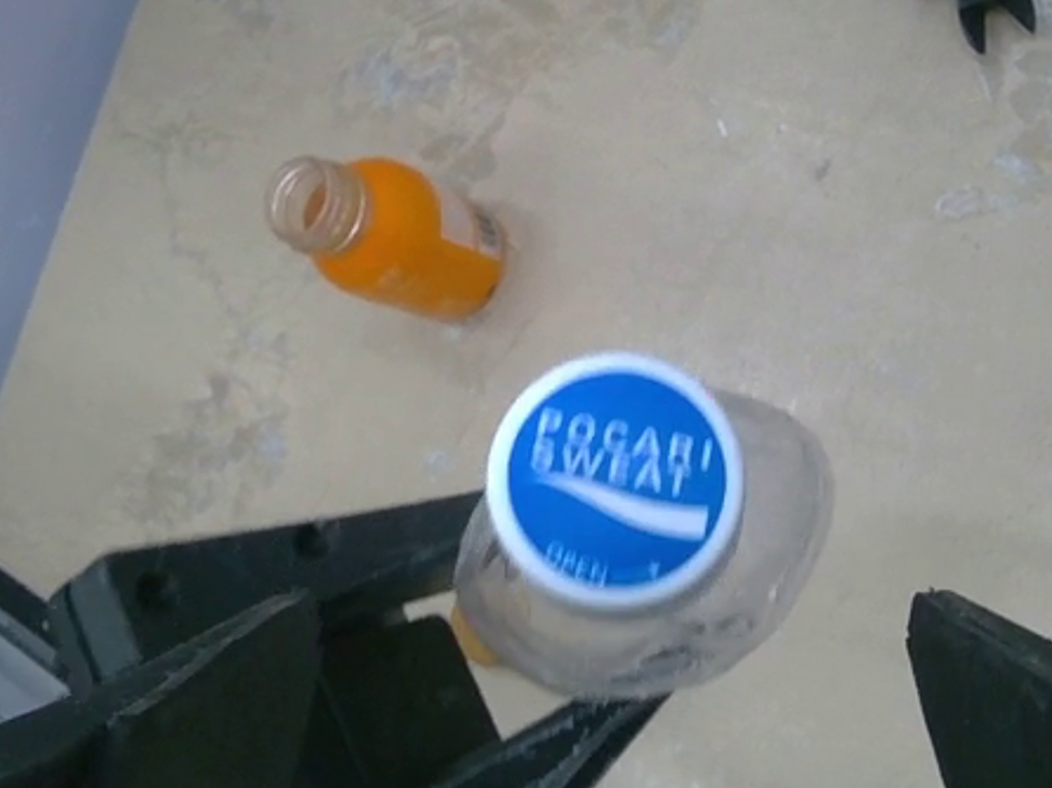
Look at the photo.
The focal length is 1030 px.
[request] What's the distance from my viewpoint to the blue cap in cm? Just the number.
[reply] 11.5
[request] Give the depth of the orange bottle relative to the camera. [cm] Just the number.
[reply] 43.9
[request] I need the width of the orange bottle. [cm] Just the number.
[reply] 6.1
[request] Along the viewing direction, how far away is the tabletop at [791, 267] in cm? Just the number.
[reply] 44.7
